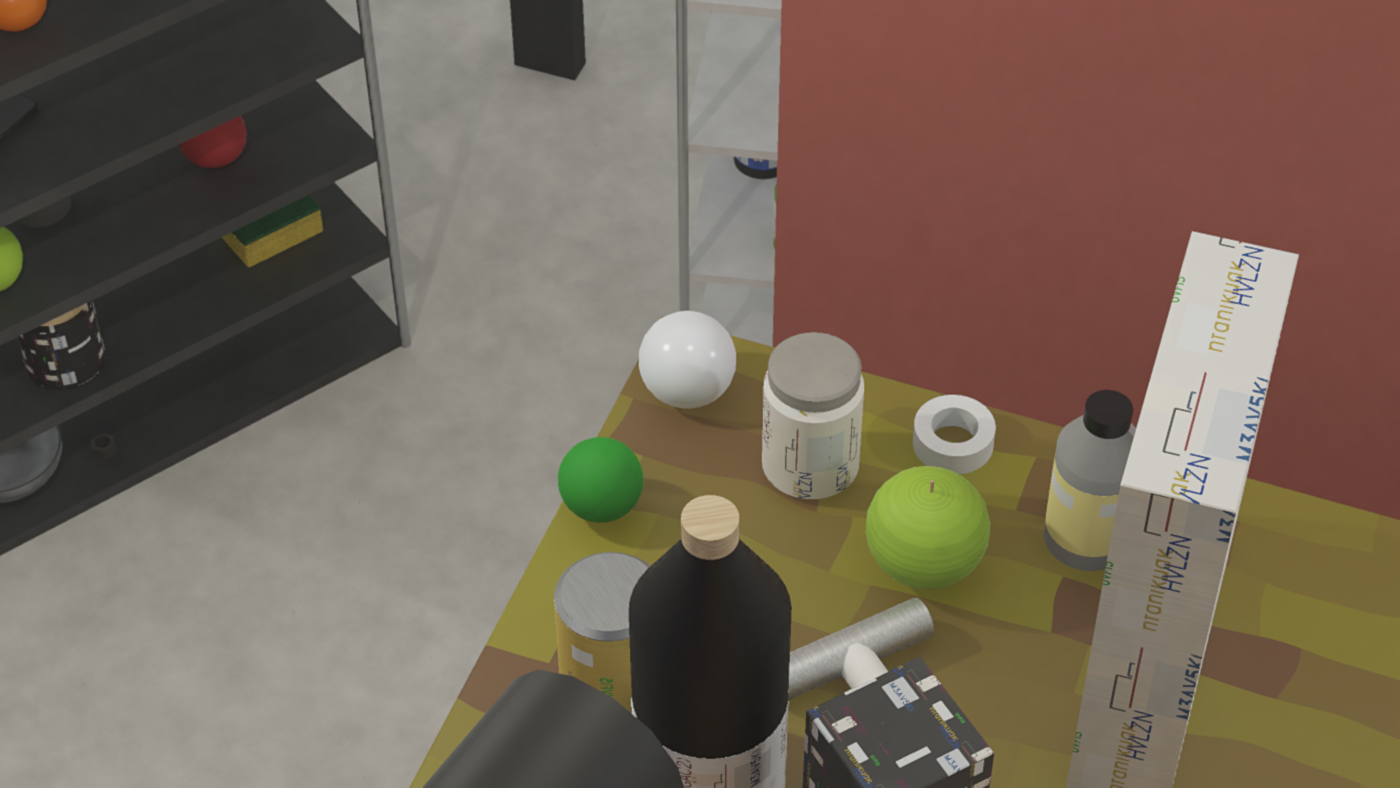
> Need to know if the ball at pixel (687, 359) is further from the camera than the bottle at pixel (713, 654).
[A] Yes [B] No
A
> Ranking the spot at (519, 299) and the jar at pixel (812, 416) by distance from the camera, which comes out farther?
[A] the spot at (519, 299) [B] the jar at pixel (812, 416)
A
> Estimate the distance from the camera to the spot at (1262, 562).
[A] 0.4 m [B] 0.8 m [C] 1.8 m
C
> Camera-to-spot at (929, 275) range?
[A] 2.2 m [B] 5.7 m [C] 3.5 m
A
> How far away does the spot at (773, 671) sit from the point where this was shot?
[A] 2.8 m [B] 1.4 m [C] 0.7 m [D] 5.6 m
B
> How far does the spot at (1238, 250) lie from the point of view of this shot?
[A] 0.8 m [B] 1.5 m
B
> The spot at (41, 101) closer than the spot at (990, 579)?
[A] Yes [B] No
B
